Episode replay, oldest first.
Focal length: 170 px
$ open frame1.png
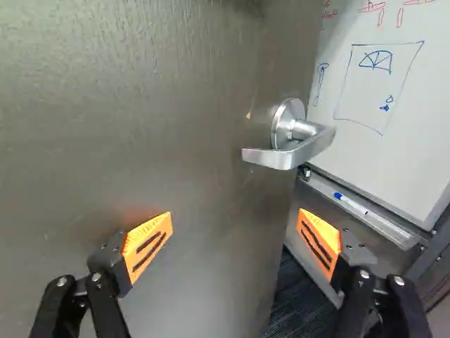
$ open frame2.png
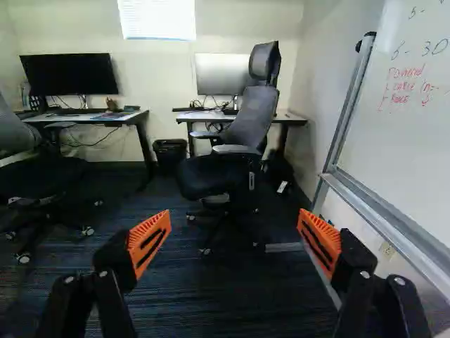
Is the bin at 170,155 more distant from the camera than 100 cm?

Yes.

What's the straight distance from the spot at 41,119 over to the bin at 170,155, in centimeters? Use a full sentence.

Going straight from the spot at 41,119 to the bin at 170,155 covers 115.1 cm.

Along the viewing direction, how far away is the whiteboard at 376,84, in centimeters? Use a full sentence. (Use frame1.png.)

In camera coordinates, the whiteboard at 376,84 has a depth of 46.7 cm.

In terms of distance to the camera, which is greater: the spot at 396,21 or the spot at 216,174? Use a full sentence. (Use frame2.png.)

Between the spot at 396,21 and the spot at 216,174, the greater distance from the camera belongs to the spot at 216,174.

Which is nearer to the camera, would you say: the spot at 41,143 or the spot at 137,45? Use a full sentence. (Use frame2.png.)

Of the spot at 41,143 and the spot at 137,45, the lower depth value goes to the spot at 41,143.

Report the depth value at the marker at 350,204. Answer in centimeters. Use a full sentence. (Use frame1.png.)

In camera coordinates, the marker at 350,204 has a depth of 58.7 cm.

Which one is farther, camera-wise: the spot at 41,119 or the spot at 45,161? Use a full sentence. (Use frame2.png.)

Of the spot at 41,119 and the spot at 45,161, the one with the larger depth is the spot at 41,119.

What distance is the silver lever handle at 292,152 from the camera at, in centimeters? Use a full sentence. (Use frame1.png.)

Judging by eye, the silver lever handle at 292,152 is 17.9 cm from the camera.

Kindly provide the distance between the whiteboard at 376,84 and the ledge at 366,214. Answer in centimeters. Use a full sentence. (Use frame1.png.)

Measured in 3D, the distance from the whiteboard at 376,84 to the ledge at 366,214 is 39.6 cm.

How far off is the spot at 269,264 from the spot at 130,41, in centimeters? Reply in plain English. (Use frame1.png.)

Straight-line distance, the spot at 130,41 to the spot at 269,264: 50.4 cm.

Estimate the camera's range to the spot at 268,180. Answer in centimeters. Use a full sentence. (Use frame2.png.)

From the lens, the spot at 268,180 is about 207.0 cm away.

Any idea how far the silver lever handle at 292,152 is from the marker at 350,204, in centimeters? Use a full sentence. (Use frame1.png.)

The direct distance between the silver lever handle at 292,152 and the marker at 350,204 works out to 55.6 cm.

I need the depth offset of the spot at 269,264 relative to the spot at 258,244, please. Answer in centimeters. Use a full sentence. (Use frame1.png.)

The offset in depth of the spot at 269,264 relative to the spot at 258,244 is 9.4 cm.

